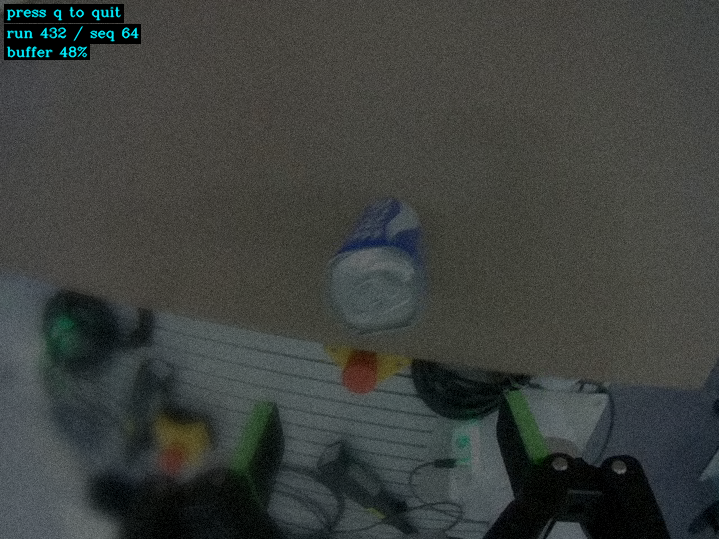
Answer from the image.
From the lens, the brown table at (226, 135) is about 12 inches away.
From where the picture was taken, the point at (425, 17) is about 10 inches away.
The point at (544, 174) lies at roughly 11 inches from the camera.
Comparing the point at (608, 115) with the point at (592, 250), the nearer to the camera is the point at (608, 115).
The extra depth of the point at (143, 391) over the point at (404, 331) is 7 inches.
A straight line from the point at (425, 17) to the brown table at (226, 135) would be 7 inches long.
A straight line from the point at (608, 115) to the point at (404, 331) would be 10 inches long.
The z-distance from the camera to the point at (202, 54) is 11 inches.
